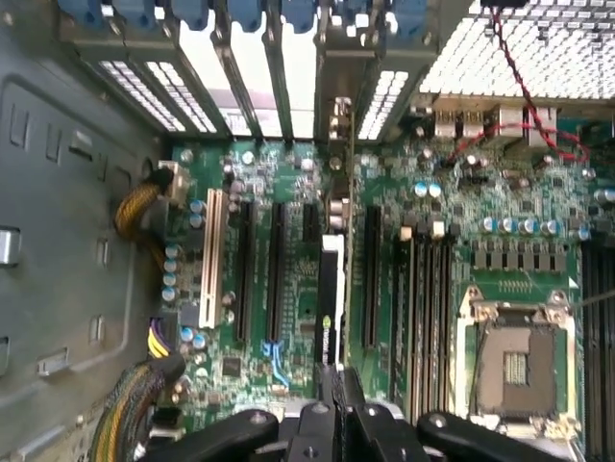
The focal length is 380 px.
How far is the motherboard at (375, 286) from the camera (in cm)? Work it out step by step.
True span ≈ 27.1 cm
Opposite edges: (164, 274), (580, 299)
Apparent span = sqrt((580 - 164)^2 + (299 - 274)^2) = 417 px
Depth = focal length * true span / apparent span = 380 * 27.1 / 417 = 24.7 cm
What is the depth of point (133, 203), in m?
0.184
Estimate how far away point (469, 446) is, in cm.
8.9
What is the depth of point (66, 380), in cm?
16.6
